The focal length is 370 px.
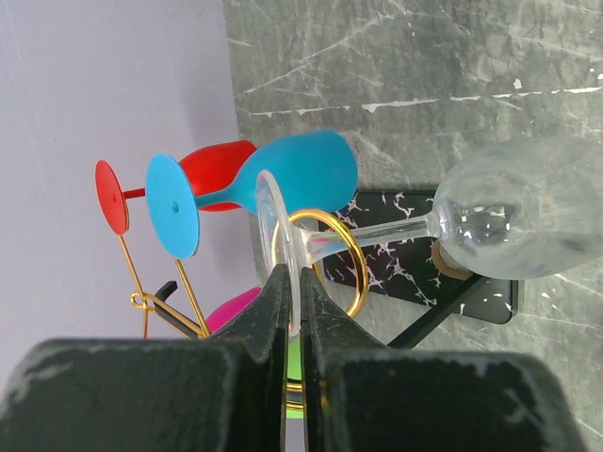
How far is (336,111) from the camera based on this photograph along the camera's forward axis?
0.49 m

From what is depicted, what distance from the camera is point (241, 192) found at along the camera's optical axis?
0.30 metres

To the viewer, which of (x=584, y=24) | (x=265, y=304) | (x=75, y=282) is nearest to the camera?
(x=265, y=304)

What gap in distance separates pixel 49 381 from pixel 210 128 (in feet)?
2.07

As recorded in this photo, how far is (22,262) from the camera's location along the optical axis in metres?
0.47

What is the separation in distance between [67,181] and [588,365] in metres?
0.64

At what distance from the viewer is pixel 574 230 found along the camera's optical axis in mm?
159

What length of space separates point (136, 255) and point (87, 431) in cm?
59.2

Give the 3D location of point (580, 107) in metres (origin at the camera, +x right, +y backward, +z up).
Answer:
(0.233, -0.304, 0.100)

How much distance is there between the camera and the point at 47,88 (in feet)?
1.49

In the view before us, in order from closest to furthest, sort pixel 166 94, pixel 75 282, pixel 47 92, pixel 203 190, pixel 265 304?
pixel 265 304 < pixel 203 190 < pixel 47 92 < pixel 75 282 < pixel 166 94

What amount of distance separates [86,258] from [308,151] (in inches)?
15.27

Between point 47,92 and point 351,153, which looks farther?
point 47,92

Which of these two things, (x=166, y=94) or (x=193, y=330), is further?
(x=166, y=94)

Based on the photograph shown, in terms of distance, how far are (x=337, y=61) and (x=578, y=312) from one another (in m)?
0.38

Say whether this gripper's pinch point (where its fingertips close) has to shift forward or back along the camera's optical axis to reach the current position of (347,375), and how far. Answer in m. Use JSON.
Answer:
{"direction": "back", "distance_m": 0.117}

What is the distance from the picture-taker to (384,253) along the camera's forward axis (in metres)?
0.47

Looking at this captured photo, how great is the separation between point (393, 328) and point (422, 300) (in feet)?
0.29

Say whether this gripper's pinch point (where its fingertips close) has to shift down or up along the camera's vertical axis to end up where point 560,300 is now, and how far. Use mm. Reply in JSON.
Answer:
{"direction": "down", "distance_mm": 52}

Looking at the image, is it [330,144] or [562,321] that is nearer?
[330,144]

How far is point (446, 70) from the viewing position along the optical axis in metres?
0.37

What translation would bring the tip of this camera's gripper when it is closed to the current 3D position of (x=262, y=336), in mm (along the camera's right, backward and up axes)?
(-10, 69, -5)

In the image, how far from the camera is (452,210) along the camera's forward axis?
0.17m

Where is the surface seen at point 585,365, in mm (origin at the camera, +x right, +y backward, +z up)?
(276, -354, -133)

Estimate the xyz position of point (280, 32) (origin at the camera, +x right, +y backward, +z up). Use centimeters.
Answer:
(-2.9, -52.0, 27.8)

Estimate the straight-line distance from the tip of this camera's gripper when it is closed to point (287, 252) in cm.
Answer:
1.1

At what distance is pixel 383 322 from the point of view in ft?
1.73
